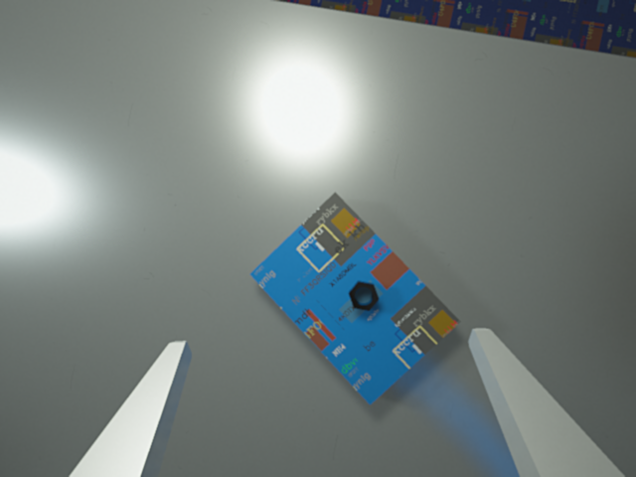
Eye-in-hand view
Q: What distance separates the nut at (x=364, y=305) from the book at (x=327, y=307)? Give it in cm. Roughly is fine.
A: 4cm
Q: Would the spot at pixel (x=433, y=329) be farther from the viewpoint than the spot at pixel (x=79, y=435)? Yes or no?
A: no
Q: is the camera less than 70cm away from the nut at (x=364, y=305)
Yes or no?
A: yes
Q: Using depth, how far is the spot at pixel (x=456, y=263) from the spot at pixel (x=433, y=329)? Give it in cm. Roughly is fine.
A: 7cm
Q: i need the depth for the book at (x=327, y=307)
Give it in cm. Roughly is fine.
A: 36cm
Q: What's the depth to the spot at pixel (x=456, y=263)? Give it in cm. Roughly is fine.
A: 38cm
